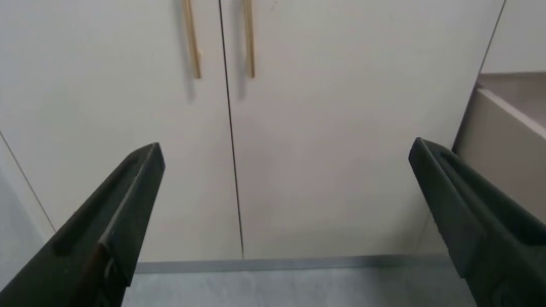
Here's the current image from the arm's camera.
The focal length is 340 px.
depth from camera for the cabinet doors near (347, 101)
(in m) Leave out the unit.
0.543
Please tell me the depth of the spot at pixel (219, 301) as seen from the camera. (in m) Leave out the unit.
0.764
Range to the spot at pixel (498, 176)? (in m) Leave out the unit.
0.521
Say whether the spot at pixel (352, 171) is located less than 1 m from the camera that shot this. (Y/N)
Y
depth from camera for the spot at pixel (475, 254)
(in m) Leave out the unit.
0.087
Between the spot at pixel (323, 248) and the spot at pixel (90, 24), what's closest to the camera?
spot at pixel (90, 24)
